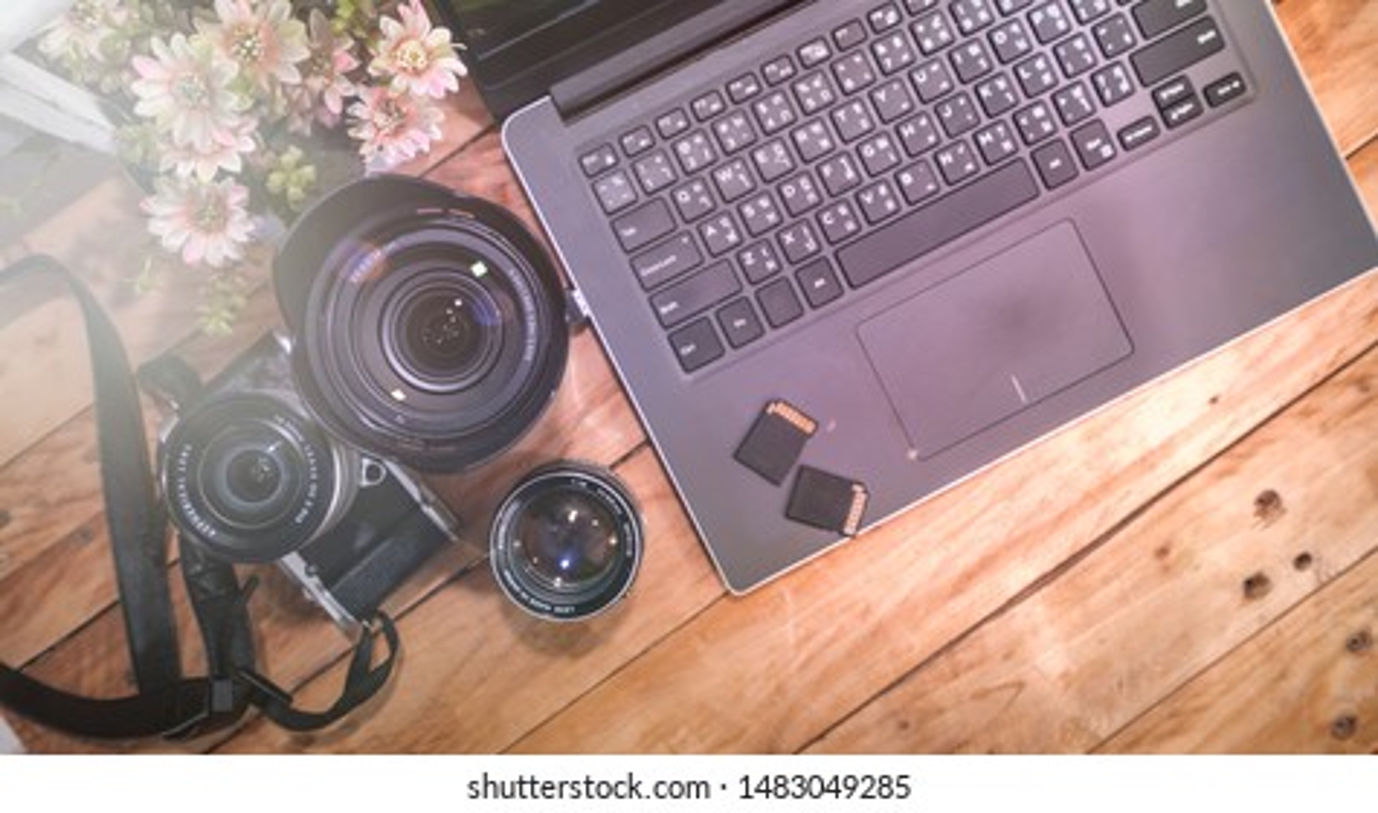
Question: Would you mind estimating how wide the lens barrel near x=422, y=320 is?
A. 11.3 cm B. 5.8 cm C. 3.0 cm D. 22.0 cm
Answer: A

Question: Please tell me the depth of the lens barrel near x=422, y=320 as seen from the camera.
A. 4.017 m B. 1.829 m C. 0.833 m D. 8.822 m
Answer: C

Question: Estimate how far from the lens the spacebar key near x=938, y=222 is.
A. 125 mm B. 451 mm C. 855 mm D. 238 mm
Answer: C

